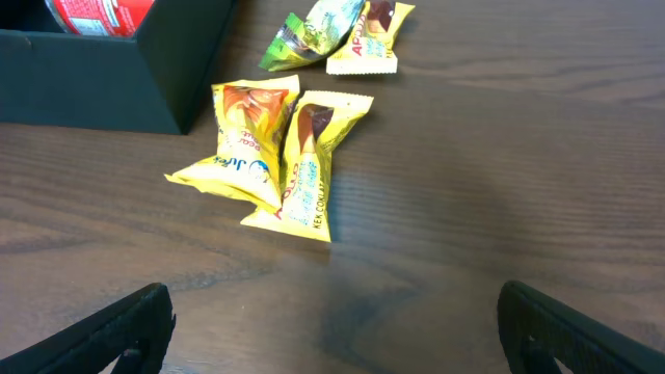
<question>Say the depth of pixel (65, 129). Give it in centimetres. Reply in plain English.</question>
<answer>From where the picture was taken, pixel (65, 129) is about 24.2 cm away.</answer>
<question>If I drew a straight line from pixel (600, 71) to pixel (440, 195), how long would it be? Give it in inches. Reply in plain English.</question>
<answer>Straight-line distance, pixel (600, 71) to pixel (440, 195): 8.3 in.</answer>
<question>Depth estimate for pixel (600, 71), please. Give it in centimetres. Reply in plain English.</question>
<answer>The camera is separated from pixel (600, 71) by 29.6 cm.</answer>
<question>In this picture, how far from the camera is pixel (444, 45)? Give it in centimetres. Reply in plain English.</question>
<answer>The range from the camera to pixel (444, 45) is 30.8 cm.</answer>
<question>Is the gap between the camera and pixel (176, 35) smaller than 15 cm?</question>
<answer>No.</answer>
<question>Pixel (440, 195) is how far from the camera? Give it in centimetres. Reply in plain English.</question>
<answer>From the lens, pixel (440, 195) is about 22.3 cm away.</answer>
